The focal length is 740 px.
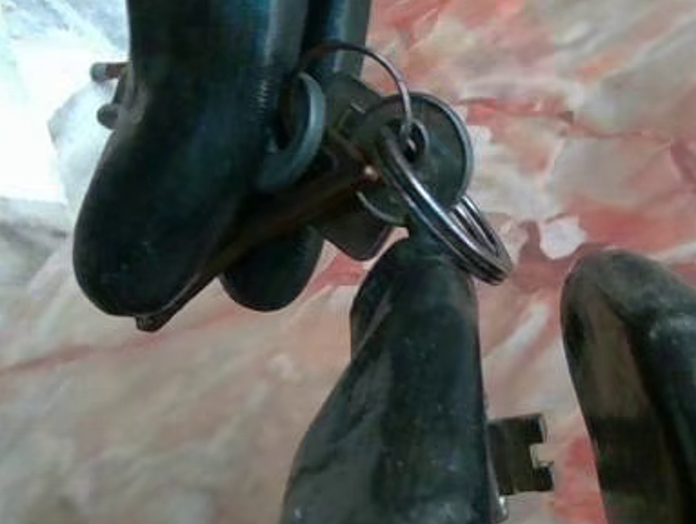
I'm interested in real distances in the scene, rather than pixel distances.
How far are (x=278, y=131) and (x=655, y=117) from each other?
0.301m

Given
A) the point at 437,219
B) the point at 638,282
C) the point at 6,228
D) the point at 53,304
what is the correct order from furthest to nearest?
the point at 6,228, the point at 53,304, the point at 437,219, the point at 638,282

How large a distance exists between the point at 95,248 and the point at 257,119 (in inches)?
1.16

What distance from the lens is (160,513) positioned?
1.148 feet

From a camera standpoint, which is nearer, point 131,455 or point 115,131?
point 115,131

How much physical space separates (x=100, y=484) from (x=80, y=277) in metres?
0.318

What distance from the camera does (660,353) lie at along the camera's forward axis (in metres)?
0.065

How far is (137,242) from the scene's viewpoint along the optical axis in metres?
0.106

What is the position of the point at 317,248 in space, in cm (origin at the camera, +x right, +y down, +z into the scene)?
(-0.5, -0.2, 12.5)

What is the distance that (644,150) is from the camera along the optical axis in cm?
34.0

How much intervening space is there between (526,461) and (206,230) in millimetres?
58

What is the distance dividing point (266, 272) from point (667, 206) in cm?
24.0

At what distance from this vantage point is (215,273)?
119mm

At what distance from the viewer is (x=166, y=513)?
1.140 ft

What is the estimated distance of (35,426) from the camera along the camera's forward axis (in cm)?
47.9

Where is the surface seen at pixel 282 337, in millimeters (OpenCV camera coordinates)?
(-35, 40, 399)

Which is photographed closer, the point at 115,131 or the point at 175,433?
the point at 115,131

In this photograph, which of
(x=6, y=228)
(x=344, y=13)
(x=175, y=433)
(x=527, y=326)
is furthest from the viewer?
(x=6, y=228)

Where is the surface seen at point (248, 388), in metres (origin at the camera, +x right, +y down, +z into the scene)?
(-0.051, 0.065, 0.383)

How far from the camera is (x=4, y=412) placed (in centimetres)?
51.7

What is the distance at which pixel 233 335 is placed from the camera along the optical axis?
42.6 centimetres
